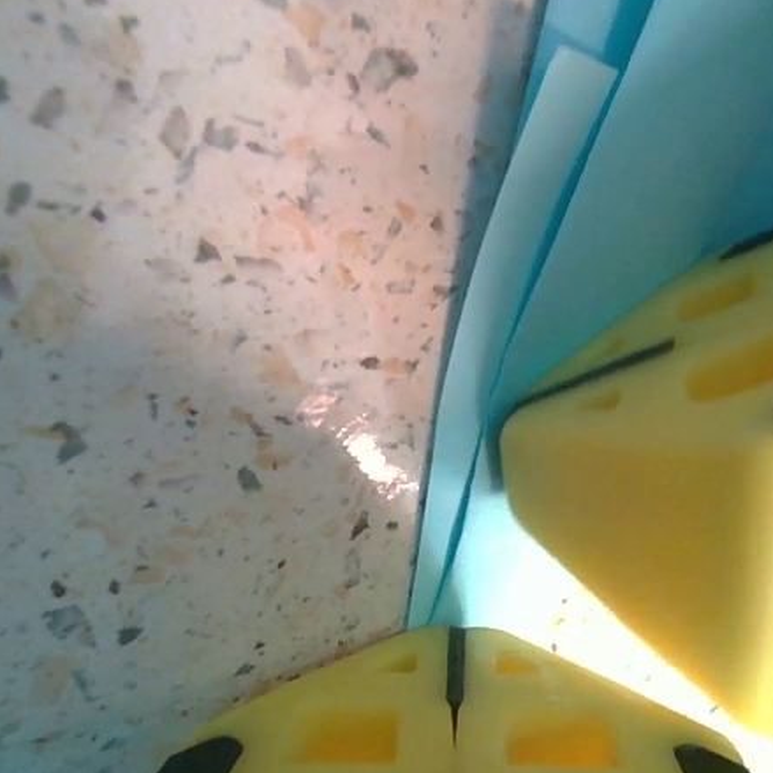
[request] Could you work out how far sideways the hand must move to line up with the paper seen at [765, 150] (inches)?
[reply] It's 1.7 inches to the right.
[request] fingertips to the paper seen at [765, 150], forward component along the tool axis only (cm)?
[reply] That'd be 3.8 centimetres.
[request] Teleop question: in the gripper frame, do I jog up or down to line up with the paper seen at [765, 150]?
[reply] It's up.
